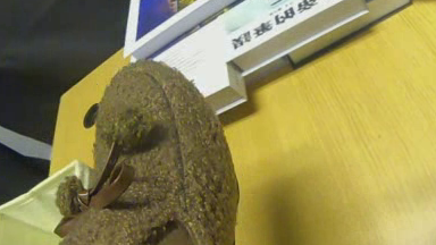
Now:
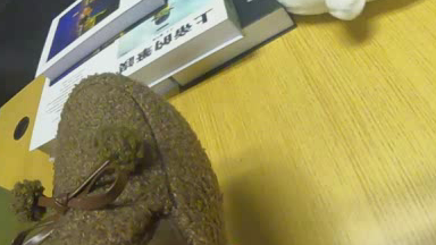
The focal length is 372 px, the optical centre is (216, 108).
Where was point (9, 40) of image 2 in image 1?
[76, 23]
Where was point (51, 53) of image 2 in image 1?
[140, 33]
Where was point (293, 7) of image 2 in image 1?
out of view
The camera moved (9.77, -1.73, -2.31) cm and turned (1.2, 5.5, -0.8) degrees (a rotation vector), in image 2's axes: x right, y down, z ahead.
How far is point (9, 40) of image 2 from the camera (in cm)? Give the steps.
Same point in image 1: (76, 23)
Lens distortion: too large to triangulate
Depth by eye: about 76.7 cm
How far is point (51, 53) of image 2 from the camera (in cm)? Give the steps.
Same point in image 1: (140, 33)
Lens distortion: too large to triangulate
Depth by eye: about 52.2 cm
